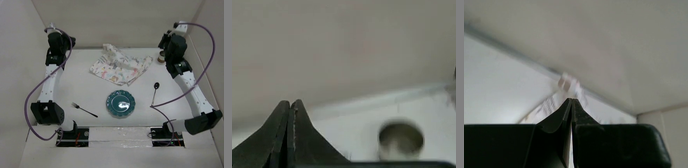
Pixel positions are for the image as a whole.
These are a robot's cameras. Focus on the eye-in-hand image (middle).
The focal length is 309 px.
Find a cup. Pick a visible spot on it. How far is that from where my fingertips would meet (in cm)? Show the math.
Where the fingertips would meet: at (291, 108), depth: about 14.9 cm
Cup: at (399, 140), depth: about 51.3 cm
Forward = object depth - fingertip depth = 51.3 - 14.9 = 36.4 cm
Right of the fingertips: about 16.8 cm
Down from the fingertips: about 10.1 cm
Distance = sqrt(forward^2 + right^2 + down^2) = sqrt(36.4^2 + 16.8^2 + 10.1^2) = 41.3 cm
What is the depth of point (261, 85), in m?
0.64
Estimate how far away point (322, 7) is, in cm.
52.6
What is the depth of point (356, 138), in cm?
60.1
